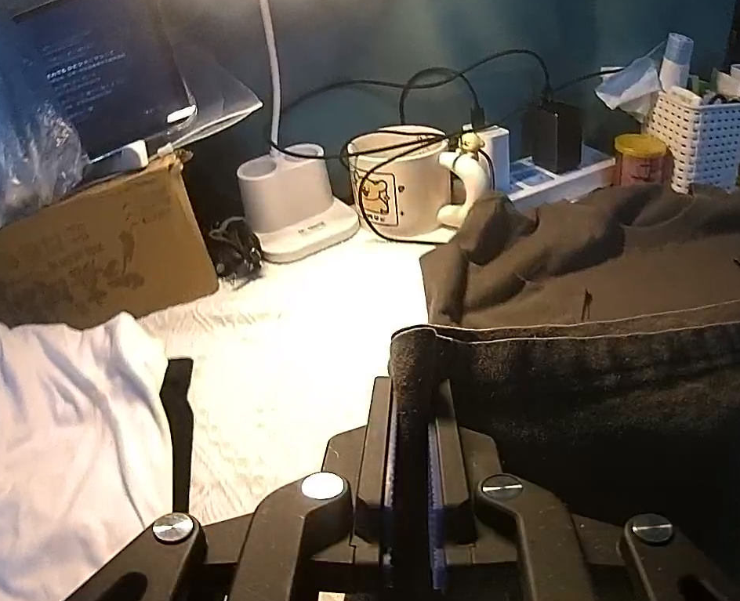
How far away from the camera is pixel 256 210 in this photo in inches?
17.76

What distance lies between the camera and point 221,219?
1.562ft

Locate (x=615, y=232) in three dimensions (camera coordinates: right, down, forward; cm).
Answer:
(21.1, -5.7, 37.3)

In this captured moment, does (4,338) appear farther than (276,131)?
No

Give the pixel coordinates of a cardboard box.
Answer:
[63,254]

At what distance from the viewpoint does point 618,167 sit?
0.442 metres

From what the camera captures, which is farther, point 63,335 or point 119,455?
point 63,335

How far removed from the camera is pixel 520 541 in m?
0.064

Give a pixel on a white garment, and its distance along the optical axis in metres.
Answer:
(16, 442), 0.243 metres

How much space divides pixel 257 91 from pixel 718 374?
1.384 ft

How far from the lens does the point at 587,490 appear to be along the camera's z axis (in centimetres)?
13.0

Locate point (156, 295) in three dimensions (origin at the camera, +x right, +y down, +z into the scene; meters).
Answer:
(-0.182, -0.003, 0.383)

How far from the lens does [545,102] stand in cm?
43.7

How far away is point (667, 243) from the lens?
367 millimetres

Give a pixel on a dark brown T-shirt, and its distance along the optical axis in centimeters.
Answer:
(729, 418), 12.4 centimeters

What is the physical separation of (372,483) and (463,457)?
19mm

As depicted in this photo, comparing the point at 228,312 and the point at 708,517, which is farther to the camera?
the point at 228,312

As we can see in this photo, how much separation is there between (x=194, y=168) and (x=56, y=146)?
0.173 metres

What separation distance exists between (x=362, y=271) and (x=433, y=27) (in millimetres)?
237

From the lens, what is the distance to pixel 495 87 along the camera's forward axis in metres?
0.428
